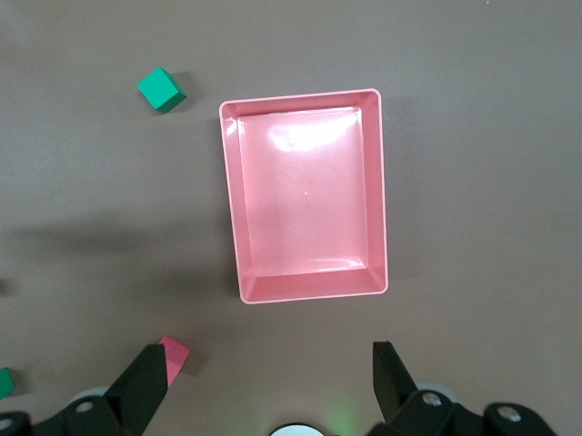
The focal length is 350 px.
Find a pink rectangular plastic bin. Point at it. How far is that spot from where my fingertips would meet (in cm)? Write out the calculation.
Where the fingertips would meet: pixel (269, 347), depth ≈ 16.4 cm
Pink rectangular plastic bin: pixel (304, 158), depth ≈ 62.8 cm
Ahead = object depth - fingertip depth = 62.8 - 16.4 = 46.4 cm
Right of the fingertips ≈ 3.0 cm
Down from the fingertips ≈ -16.8 cm
Straight-line distance = √(ahead² + right² + down²) = √(46.4² + 3.0² + (-16.8)²) = 49.4 cm
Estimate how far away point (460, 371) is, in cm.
70.4
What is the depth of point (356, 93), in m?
0.522
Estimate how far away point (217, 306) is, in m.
0.682
